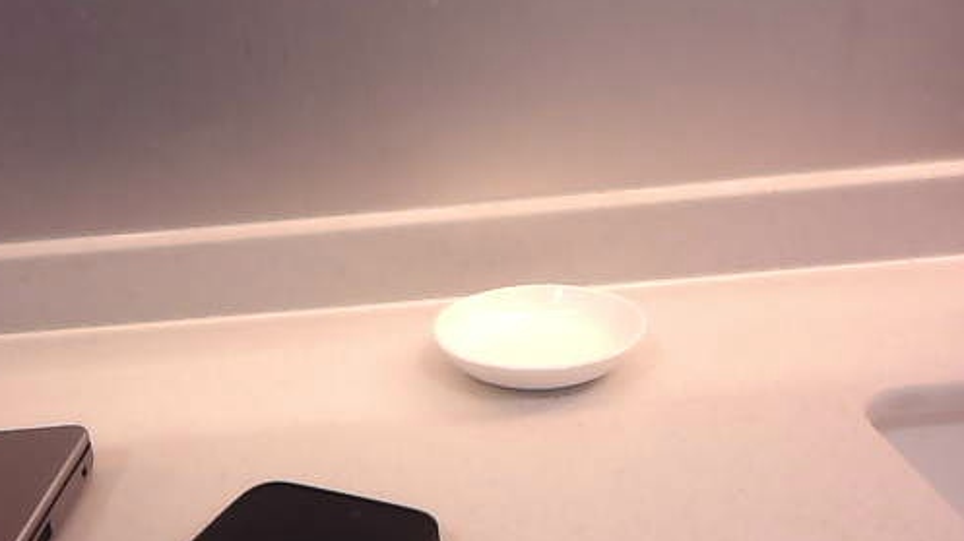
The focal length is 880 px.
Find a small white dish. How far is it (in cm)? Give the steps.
Location: (534, 336)
Opposite edges: (437, 337), (641, 337)
Span in pixels = 641 - 437 = 204 px
True span ≈ 9.7 cm
Depth = focal length · true span / span in pixels = 880 · 9.7 / 204 = 41.8 cm
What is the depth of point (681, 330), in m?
0.460
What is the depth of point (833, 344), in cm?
43.1
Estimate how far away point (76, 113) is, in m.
0.496
